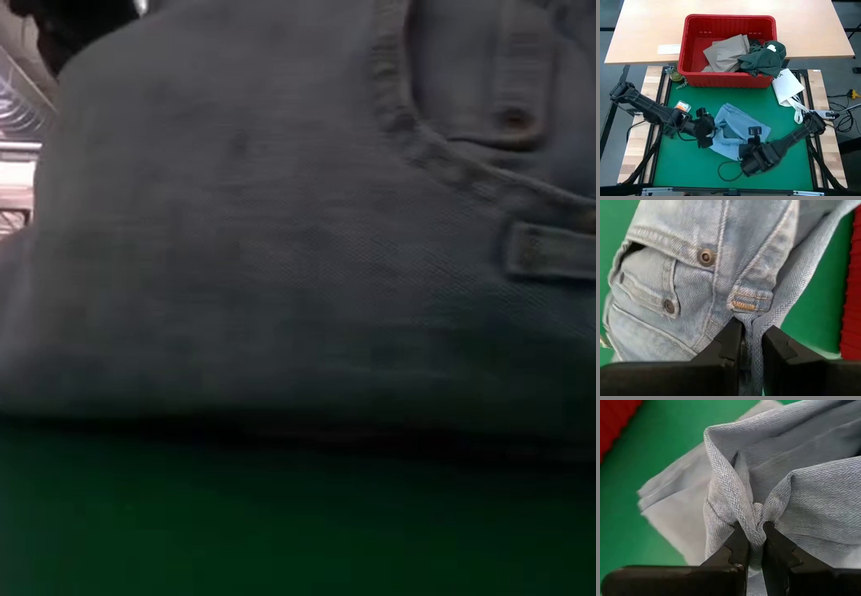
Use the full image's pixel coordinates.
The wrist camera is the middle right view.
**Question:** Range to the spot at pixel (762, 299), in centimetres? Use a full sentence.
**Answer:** The spot at pixel (762, 299) appears at a camera distance of 9.9 centimetres.

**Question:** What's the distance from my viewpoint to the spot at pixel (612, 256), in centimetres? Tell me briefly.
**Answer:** The spot at pixel (612, 256) sits 22.1 centimetres from the camera.

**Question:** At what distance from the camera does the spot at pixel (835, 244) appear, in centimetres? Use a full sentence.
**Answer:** The distance from the camera to the spot at pixel (835, 244) is 40.1 centimetres.

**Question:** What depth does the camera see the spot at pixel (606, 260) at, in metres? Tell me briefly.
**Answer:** The depth of the spot at pixel (606, 260) is 0.219 metres.

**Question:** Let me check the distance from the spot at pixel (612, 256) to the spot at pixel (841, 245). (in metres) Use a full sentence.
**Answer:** A string stretched from the spot at pixel (612, 256) to the spot at pixel (841, 245) would measure 0.453 metres.

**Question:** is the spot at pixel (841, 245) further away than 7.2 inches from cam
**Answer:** yes

